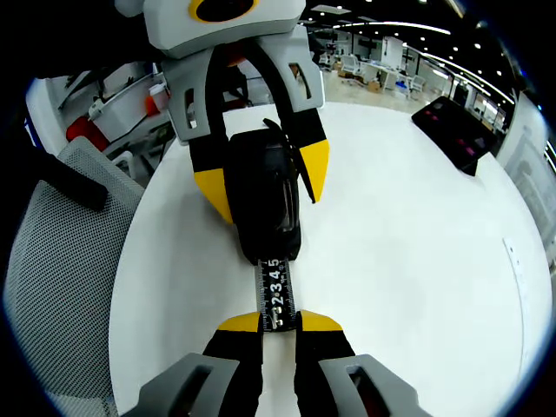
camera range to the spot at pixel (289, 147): 11 cm
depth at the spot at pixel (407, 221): 17 cm
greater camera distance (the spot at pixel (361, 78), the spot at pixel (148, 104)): the spot at pixel (361, 78)
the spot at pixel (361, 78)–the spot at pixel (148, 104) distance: 423 cm
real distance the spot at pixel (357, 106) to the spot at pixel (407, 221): 35 cm
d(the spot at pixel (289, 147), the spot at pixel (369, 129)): 27 cm
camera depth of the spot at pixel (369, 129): 29 cm
